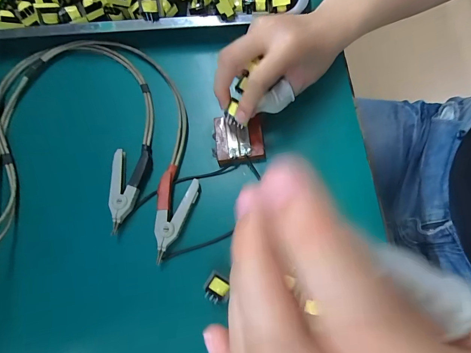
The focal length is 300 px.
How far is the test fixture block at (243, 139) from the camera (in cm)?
30.8
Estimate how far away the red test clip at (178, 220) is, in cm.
29.1
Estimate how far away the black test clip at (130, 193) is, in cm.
30.0
